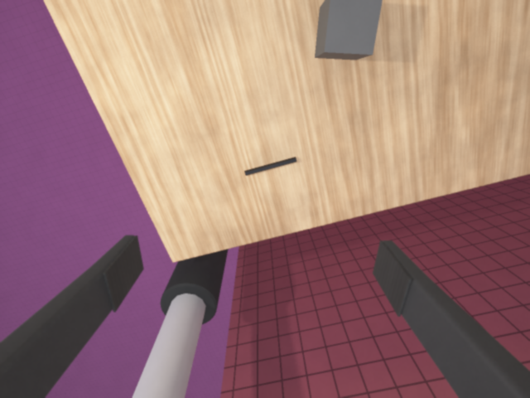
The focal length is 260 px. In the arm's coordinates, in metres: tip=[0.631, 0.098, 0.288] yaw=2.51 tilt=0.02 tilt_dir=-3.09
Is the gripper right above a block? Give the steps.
Block: at (347, 29)
Spot straight below the gripper: (258, 142)
Offset right in the picture ≈ 0.083 m
Offset up in the picture ≈ 0.118 m
Picture right, in the arm's axes = (cos(yaw), sin(yaw)) = (cos(2.51), sin(2.51)) = (-0.807, 0.590)
Picture up, in the arm's axes = (-sin(yaw), cos(yaw)) = (-0.590, -0.807)
Move = offset right × picture right + offset up × picture up = 0.083 × (-0.807, 0.590) + 0.118 × (-0.590, -0.807) = (-0.137, -0.046) m
Goal = tip + move = (0.631, 0.098) + (-0.137, -0.046) = (0.494, 0.052) m
Length of the move = √((-0.137)² + (-0.046)²) = 0.145 m
Lined up (within 0.02 m)? 0.145 ≥ 0.02, so no
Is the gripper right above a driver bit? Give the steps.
Driver bit: at (270, 166)
Spot straight below the gripper: (258, 142)
Offset right in the picture ≈ 0.016 m
Offset up in the picture ≈ -0.030 m
Picture right, in the arm's axes = (cos(yaw), sin(yaw)) = (cos(2.51), sin(2.51)) = (-0.807, 0.590)
Picture up, in the arm's axes = (-sin(yaw), cos(yaw)) = (-0.590, -0.807)
Move = offset right × picture right + offset up × picture up = 0.016 × (-0.807, 0.590) + (-0.030) × (-0.590, -0.807) = (0.005, 0.034) m
Goal = tip + move = (0.631, 0.098) + (0.005, 0.034) = (0.636, 0.132) m
Length of the move = √(0.005² + 0.034²) = 0.034 m
Lined up (within 0.02 m)? 0.034 ≥ 0.02, so no
